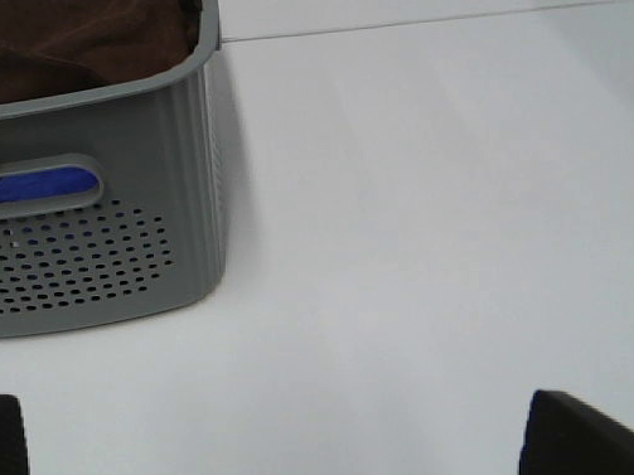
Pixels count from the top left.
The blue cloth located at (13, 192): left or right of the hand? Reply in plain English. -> Left, no doubt.
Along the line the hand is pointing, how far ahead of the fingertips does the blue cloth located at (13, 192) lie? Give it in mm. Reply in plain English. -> About 233mm, forward only.
